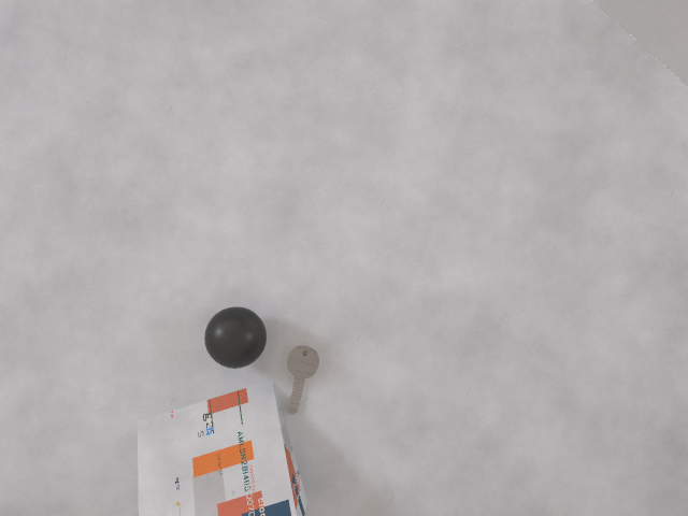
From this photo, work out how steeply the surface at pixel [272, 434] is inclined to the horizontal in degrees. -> About 35°
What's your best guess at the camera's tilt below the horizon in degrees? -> About 87°
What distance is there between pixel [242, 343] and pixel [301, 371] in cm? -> About 5.8 centimetres
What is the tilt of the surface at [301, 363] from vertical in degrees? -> About 90°
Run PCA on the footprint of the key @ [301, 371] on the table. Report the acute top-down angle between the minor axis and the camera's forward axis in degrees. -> About 77°
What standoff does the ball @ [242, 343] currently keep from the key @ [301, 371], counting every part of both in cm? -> About 2.1 centimetres
